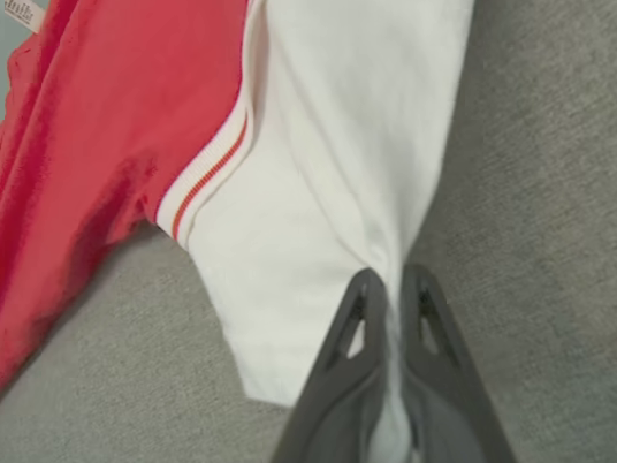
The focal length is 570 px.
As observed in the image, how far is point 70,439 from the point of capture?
0.817 ft

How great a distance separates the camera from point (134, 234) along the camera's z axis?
0.228 meters

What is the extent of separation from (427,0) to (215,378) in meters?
0.128

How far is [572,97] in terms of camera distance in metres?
0.113

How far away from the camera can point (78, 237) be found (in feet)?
0.785

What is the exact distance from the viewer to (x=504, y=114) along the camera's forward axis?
12.3 cm

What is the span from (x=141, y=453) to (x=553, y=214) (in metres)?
0.170

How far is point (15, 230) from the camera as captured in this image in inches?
12.14

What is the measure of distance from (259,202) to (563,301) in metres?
0.079

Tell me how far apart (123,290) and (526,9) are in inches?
6.88

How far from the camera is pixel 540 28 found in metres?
0.119

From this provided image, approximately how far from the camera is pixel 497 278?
0.400ft

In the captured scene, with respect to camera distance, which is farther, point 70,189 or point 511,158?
point 70,189

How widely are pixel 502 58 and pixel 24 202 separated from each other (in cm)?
26.2

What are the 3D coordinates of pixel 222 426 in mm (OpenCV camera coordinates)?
(-26, 61, 181)

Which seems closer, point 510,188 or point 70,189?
point 510,188

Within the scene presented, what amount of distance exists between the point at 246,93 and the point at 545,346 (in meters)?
0.098

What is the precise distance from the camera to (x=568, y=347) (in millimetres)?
111

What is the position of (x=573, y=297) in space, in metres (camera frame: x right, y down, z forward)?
(0.054, 0.013, 0.110)

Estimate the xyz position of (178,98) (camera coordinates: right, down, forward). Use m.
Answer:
(-0.044, -0.047, 0.206)
